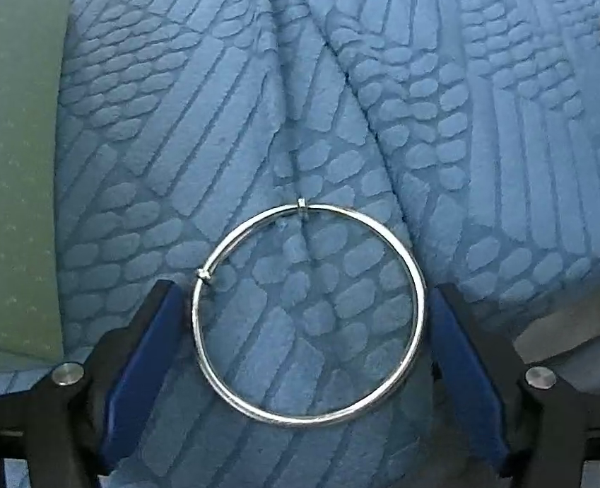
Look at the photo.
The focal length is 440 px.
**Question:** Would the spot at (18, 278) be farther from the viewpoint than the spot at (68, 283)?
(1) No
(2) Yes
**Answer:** 1

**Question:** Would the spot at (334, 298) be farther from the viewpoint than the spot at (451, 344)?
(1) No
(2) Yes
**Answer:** 2

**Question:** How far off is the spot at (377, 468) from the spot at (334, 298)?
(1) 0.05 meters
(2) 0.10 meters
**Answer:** 1

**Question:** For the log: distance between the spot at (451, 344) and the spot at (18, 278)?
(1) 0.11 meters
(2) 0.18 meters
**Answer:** 1

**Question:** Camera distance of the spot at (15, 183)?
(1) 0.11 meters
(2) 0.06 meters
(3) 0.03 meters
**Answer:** 1

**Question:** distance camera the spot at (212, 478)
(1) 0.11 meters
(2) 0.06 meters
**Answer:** 1

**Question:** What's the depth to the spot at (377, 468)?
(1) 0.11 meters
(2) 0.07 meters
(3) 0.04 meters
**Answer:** 1

